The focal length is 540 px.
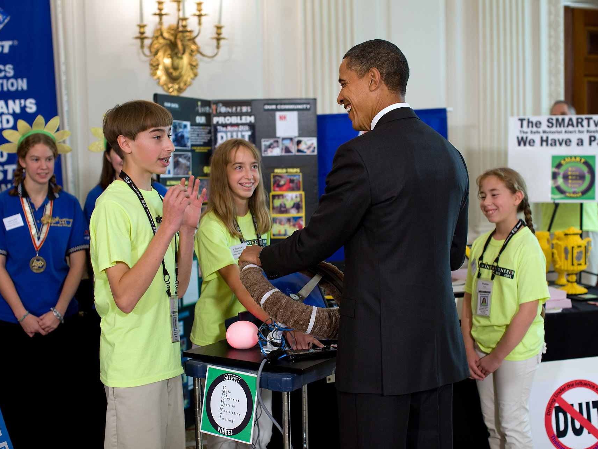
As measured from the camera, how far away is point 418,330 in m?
1.48

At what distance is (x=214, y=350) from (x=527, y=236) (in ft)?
4.87

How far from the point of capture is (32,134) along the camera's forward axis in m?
3.07

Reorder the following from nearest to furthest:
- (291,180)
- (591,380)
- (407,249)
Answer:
(407,249) < (591,380) < (291,180)

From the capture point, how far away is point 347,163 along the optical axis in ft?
4.80

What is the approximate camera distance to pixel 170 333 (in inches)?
72.4

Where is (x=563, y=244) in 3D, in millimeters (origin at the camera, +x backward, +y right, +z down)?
(-3311, 1642, 123)

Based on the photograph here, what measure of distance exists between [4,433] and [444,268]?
2.06 meters

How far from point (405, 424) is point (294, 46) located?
396 centimetres

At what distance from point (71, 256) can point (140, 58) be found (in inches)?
81.5

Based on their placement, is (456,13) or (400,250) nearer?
(400,250)

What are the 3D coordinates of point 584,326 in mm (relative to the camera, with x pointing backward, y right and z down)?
(-2953, 1582, 561)

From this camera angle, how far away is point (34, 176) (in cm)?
298

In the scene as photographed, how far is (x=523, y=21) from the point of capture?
4982 mm

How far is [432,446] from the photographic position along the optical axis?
1564 mm

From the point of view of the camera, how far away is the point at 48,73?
4169 mm

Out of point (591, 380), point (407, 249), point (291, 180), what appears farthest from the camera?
point (291, 180)

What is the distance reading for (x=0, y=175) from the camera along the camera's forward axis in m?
3.98

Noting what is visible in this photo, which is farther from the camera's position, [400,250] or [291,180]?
[291,180]

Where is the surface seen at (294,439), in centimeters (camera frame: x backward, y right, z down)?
(-286, -2, 114)

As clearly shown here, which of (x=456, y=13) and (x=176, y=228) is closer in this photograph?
(x=176, y=228)

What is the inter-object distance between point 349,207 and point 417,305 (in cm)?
32

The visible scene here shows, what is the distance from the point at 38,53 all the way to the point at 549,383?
13.5 feet
